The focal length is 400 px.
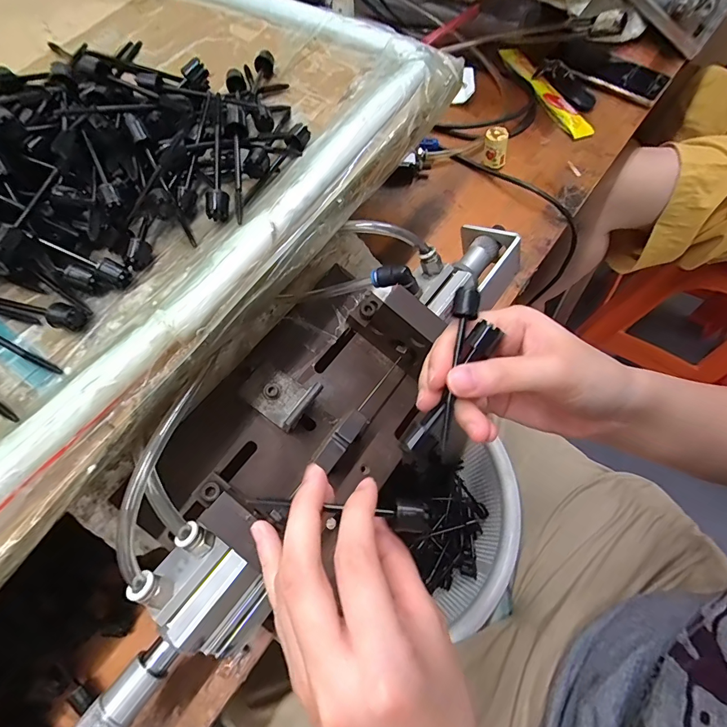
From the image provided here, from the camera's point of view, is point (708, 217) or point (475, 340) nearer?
point (475, 340)

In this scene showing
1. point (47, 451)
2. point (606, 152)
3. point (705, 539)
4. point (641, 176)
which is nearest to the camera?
point (47, 451)

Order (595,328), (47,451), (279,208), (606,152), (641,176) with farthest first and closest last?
(595,328)
(641,176)
(606,152)
(279,208)
(47,451)

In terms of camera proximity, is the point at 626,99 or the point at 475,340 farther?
the point at 626,99

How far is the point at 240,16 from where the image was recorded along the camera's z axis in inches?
15.23

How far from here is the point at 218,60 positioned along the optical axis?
13.96 inches

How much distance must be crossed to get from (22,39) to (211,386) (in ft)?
1.311

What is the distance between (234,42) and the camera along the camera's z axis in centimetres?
37.0

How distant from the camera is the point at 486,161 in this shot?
0.489m

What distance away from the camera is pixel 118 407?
0.210m

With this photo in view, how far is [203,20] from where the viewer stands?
0.385 meters

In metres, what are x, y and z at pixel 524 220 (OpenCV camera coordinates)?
(0.186, -0.166, 0.462)

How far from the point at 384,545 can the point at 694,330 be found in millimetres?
1510

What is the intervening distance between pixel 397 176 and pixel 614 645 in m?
0.491

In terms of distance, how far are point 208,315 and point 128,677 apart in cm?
20.5

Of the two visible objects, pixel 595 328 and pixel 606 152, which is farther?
pixel 595 328

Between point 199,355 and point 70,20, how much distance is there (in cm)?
42.7

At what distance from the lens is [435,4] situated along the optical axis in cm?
58.0

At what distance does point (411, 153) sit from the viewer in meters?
0.461

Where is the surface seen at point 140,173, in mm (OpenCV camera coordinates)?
(-146, -124, 262)

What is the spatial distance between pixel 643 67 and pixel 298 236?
0.669 metres

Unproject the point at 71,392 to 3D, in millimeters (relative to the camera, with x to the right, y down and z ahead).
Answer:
(-146, 14, 200)

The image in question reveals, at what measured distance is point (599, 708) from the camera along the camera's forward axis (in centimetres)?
27.5
